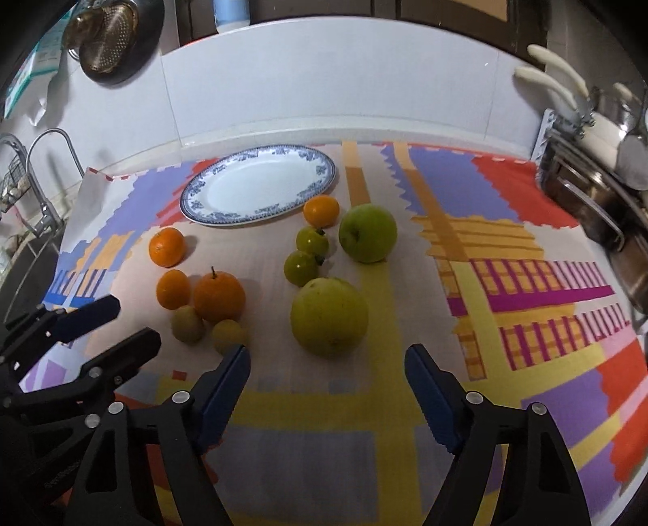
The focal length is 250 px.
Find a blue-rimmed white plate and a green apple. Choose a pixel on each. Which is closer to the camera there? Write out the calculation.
Blue-rimmed white plate: at (259, 190), depth ≈ 30.5 cm
Green apple: at (367, 238), depth ≈ 19.1 cm
Depths: 19.1 < 30.5
Closer: green apple
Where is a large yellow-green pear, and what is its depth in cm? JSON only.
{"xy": [329, 317], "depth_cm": 13.8}
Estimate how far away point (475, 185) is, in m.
0.32
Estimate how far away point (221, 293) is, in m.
0.17
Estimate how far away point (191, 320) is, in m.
0.16
